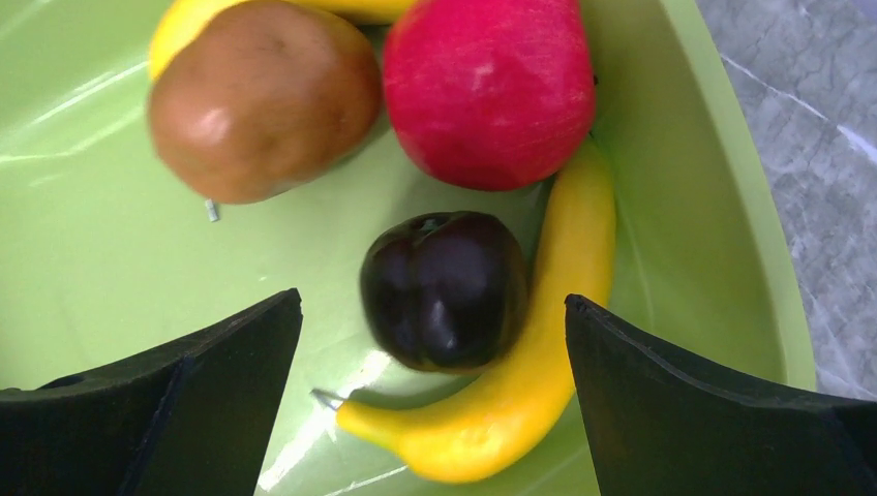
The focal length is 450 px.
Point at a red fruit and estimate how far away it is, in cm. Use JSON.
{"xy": [488, 72], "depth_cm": 12.9}
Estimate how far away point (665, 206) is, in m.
0.150
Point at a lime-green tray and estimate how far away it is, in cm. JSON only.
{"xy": [126, 273], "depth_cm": 21.8}
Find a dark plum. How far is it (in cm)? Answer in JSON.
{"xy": [443, 276], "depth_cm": 14.6}
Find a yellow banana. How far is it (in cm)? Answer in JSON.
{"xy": [458, 438], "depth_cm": 17.3}
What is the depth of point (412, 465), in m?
0.183
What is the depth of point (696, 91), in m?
0.121
